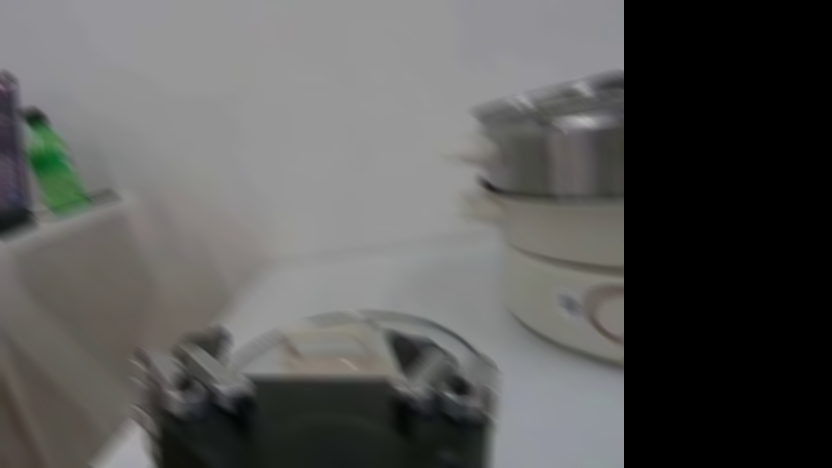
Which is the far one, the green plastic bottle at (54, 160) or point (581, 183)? the green plastic bottle at (54, 160)
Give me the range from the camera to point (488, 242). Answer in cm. 69 cm
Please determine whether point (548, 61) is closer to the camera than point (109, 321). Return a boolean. true
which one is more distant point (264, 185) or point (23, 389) point (23, 389)
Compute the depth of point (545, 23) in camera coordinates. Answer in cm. 61 cm
